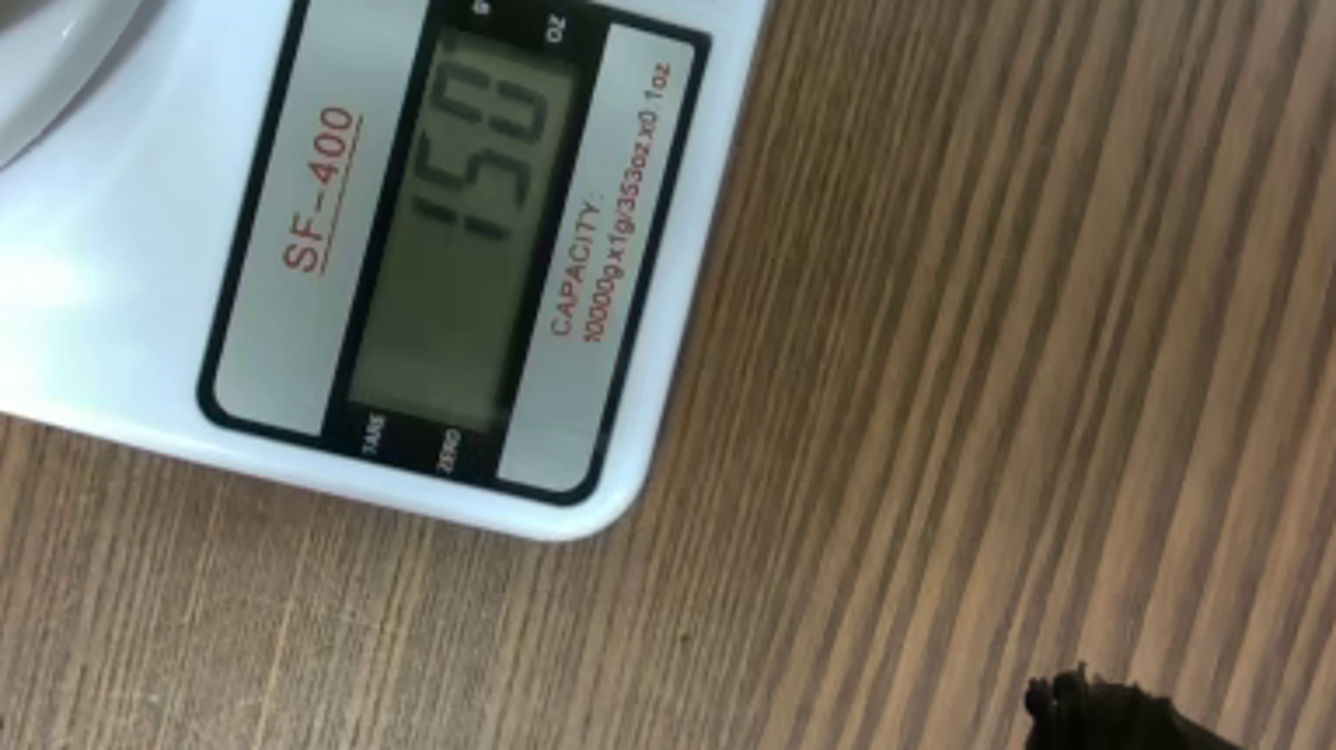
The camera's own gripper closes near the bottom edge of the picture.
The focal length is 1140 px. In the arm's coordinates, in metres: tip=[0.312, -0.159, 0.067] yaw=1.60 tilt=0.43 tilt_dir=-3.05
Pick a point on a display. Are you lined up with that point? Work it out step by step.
Display: pixel (462, 242)
Going straight down, the gripper lands at: (549, 538)
Gap right in the image ≈ -0.012 m
Gap up in the image ≈ 0.044 m
Image right, in the arm's axes = (cos(yaw), sin(yaw)) = (cos(1.60), sin(1.60)) = (-0.029, 1.000)
Image up, in the arm's axes = (-sin(yaw), cos(yaw)) = (-1.000, -0.029)
Move = gap right × image right + gap up × image up = -0.012 × (-0.029, 1.000) + 0.044 × (-1.000, -0.029) = (-0.044, -0.013) m
Goal = tip + move = (0.312, -0.159) + (-0.044, -0.013) = (0.268, -0.172) m
Distance to move = √((-0.044)² + (-0.013)²) = 0.046 m
Lined up (within 0.02 m)? 0.046 ≥ 0.02, so no
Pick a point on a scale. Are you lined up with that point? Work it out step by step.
Scale: pixel (263, 221)
Going straight down, the gripper lands at: (549, 538)
Gap right in the image ≈ -0.038 m
Gap up in the image ≈ 0.047 m
Image right, in the arm's axes = (cos(yaw), sin(yaw)) = (cos(1.60), sin(1.60)) = (-0.029, 1.000)
Image up, in the arm's axes = (-sin(yaw), cos(yaw)) = (-1.000, -0.029)
Move = gap right × image right + gap up × image up = -0.038 × (-0.029, 1.000) + 0.047 × (-1.000, -0.029) = (-0.046, -0.039) m
Goal = tip + move = (0.312, -0.159) + (-0.046, -0.039) = (0.266, -0.198) m
Distance to move = √((-0.046)² + (-0.039)²) = 0.060 m
Lined up (within 0.02 m)? 0.060 ≥ 0.02, so no
